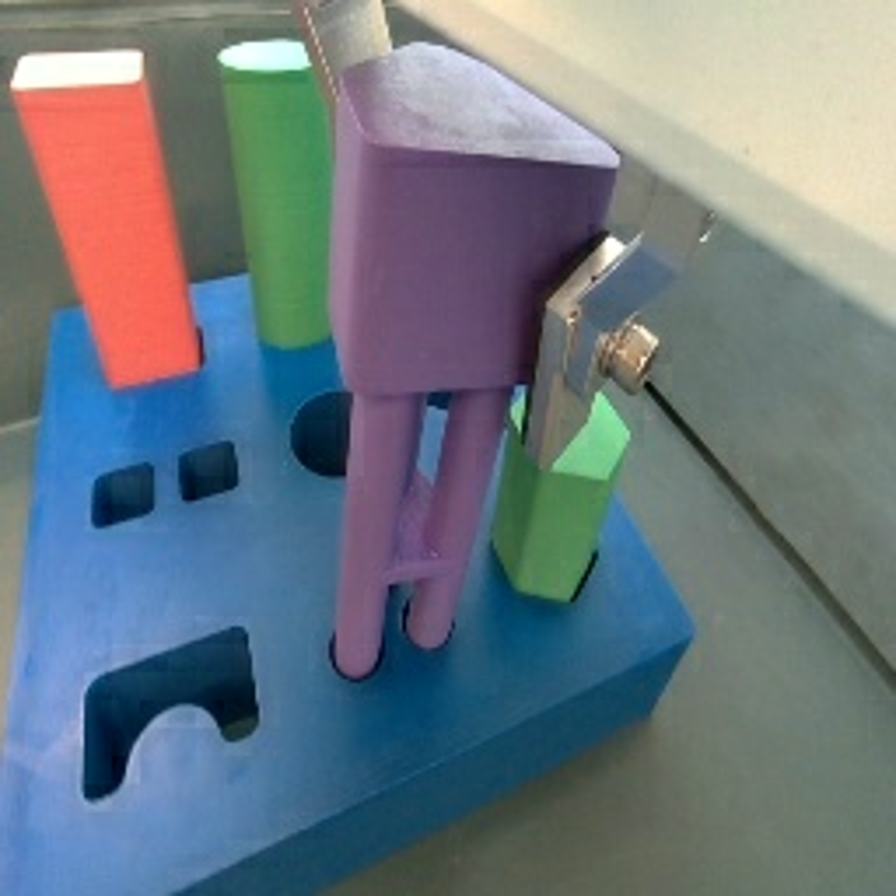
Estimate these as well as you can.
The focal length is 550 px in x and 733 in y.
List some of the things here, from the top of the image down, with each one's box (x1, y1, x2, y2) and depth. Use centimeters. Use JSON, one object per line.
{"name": "green cylinder", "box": [217, 38, 332, 350], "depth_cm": 22.0}
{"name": "red rectangular block", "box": [10, 49, 200, 388], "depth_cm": 19.6}
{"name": "blue board with holes", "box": [0, 276, 693, 896], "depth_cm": 17.4}
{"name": "green hexagonal block", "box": [494, 396, 630, 602], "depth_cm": 19.0}

